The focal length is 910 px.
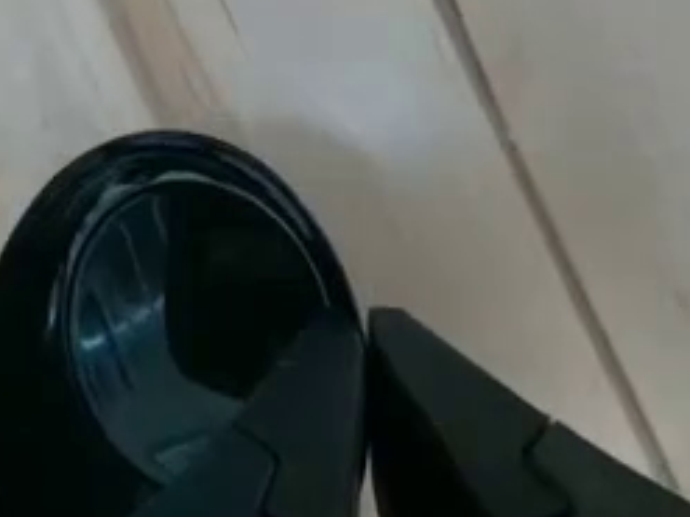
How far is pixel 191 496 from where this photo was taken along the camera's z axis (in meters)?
0.064

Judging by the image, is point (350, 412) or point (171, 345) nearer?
point (350, 412)

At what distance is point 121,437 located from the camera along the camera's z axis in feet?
0.404

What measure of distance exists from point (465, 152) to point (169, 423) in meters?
0.055

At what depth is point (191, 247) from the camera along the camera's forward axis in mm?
125

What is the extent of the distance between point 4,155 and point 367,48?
0.058 metres

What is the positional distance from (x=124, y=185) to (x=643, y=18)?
0.072 metres

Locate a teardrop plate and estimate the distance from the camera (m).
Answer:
(138, 361), 0.126 m

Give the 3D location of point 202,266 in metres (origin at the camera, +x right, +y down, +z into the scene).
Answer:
(-0.020, 0.001, 0.125)

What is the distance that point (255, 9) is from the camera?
0.414 ft

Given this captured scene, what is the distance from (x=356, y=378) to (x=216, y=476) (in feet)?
0.075

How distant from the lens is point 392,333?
9.7 centimetres

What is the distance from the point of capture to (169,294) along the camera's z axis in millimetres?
126

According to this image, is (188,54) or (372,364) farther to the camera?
(188,54)

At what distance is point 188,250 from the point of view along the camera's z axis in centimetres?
12.5

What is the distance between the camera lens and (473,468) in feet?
0.228

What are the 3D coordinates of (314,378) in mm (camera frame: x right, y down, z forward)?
(-3, 11, 85)
